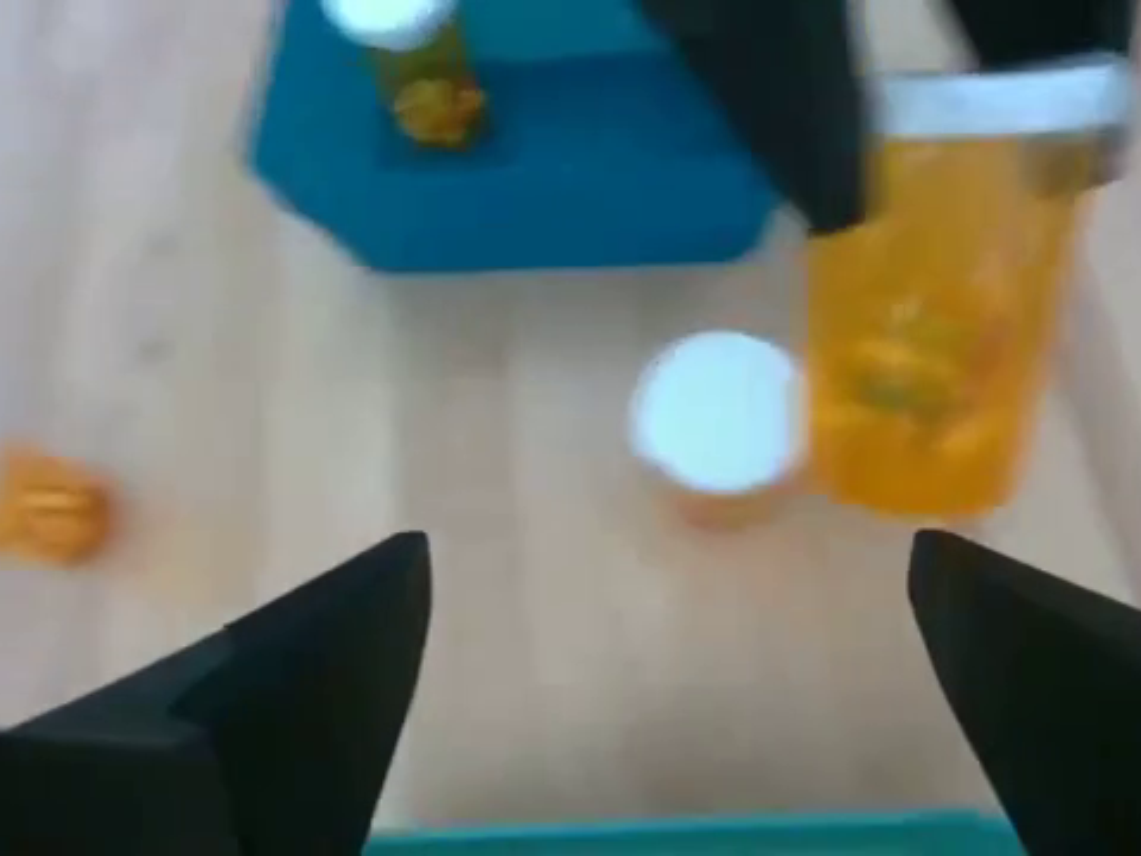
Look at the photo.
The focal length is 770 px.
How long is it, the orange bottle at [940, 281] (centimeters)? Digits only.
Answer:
6.6
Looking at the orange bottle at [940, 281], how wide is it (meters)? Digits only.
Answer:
0.035
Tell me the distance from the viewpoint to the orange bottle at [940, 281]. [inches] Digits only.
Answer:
4.2
